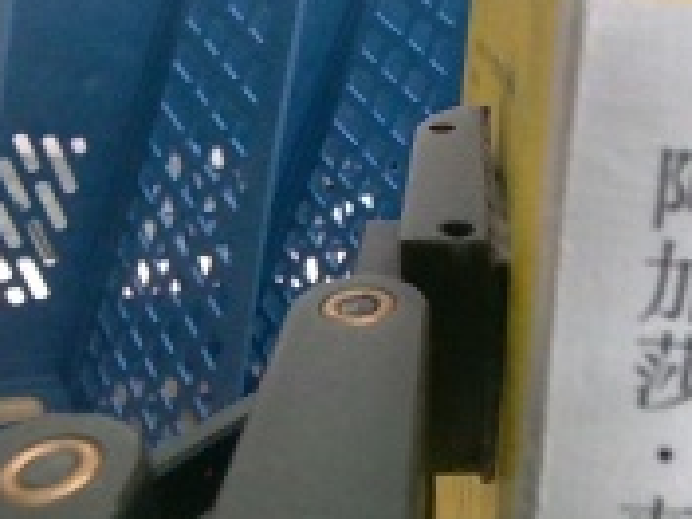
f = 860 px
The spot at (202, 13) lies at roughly 0.329 m from the camera.
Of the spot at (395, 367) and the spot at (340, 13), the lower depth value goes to the spot at (395, 367).
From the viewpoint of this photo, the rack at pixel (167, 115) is 0.350 m away.
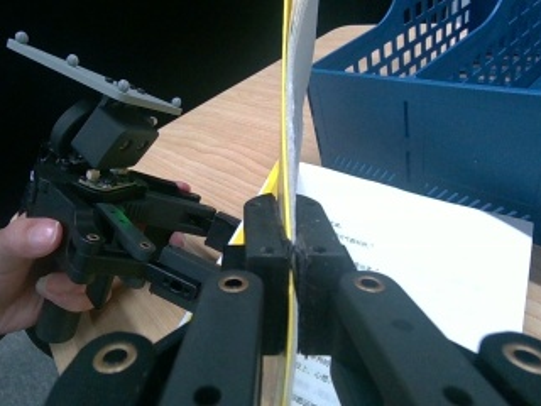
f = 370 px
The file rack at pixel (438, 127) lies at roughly 0.214 m from the camera.
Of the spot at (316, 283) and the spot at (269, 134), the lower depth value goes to the spot at (316, 283).
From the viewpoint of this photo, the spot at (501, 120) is 0.187 m away.
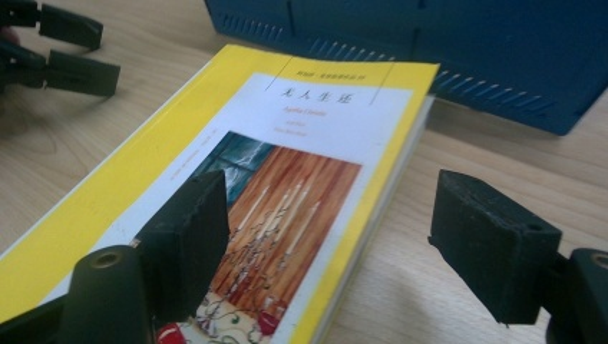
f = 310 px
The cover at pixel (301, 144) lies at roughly 0.153 m from the camera.
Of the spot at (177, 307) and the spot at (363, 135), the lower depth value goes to the spot at (177, 307).
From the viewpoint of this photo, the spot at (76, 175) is 0.186 m away.
